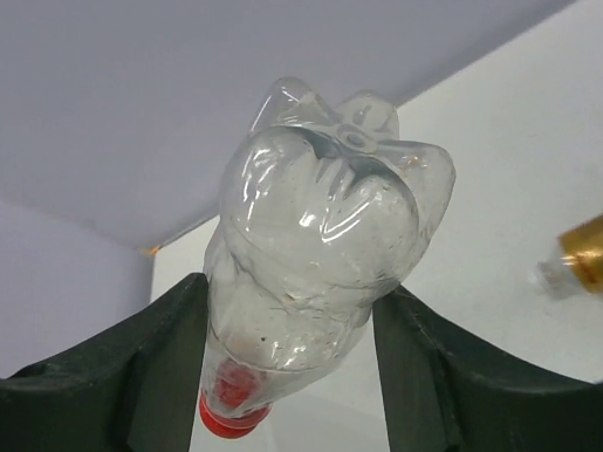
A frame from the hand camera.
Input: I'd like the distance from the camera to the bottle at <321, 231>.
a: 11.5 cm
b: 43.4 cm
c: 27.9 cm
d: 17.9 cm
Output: a
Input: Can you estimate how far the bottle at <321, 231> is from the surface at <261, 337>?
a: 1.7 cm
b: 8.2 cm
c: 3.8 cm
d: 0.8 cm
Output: c
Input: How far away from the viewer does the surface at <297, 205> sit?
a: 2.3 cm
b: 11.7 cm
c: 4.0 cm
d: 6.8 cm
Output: b
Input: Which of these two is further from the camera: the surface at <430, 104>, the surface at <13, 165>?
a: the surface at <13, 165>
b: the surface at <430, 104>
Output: a
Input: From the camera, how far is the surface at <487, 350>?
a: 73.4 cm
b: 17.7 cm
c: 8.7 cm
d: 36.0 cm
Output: c
